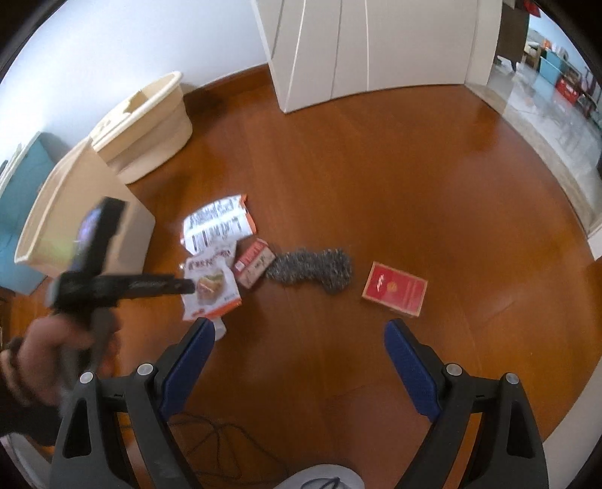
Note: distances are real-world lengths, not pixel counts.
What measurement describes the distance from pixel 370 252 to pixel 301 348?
0.549 feet

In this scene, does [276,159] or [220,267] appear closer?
[220,267]

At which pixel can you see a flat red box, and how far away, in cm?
(394, 291), 28.1 cm

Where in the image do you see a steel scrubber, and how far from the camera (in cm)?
[312, 268], 31.7 cm

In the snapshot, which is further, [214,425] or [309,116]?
[309,116]

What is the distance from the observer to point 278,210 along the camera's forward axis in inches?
15.24

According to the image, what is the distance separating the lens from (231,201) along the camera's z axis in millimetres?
400

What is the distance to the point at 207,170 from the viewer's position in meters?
0.469

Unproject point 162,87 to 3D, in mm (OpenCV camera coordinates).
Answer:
(-410, -515, 467)

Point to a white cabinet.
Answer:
(357, 49)

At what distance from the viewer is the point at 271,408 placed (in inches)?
10.15

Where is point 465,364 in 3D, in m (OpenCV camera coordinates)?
(0.235, 0.149, 0.236)

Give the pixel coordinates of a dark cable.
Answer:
(218, 428)

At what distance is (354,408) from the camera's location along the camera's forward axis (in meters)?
0.244

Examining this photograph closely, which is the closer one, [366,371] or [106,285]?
[106,285]

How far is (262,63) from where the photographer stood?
553mm

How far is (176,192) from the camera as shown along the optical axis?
0.459 metres

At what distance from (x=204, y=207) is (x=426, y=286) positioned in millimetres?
408

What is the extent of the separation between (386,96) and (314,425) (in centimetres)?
77.4

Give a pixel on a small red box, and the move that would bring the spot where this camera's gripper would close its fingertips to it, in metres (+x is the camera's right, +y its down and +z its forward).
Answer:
[252, 266], offset (-0.064, -0.024, 0.186)

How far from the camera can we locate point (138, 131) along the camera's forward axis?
1.254 feet

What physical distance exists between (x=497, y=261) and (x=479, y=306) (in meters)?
0.094

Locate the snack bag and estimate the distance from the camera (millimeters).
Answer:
[214, 286], 300 millimeters
